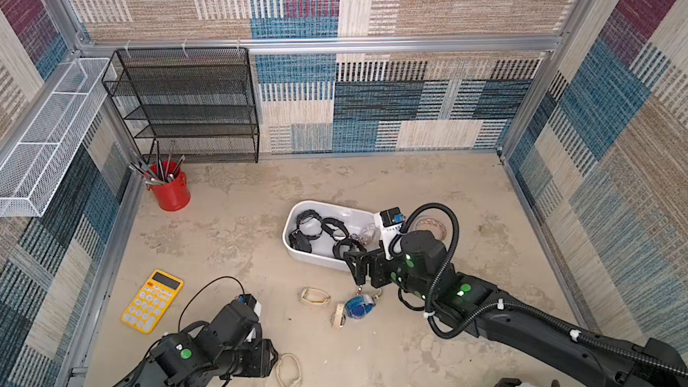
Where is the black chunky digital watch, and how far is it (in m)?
(298, 241), 0.962 m
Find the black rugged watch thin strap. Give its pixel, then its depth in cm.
(309, 223), 106.8 cm
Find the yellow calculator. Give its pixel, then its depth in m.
(153, 303), 0.915 m
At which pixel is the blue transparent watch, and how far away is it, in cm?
(357, 307), 85.4 cm
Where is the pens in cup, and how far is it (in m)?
(157, 174), 1.067 m
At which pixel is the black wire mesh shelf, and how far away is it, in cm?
(191, 104), 112.1 cm
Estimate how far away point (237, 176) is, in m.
1.19
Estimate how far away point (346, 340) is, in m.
0.87
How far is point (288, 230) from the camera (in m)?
0.98
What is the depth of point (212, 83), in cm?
106.8
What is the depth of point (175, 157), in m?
1.05
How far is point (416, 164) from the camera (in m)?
1.21
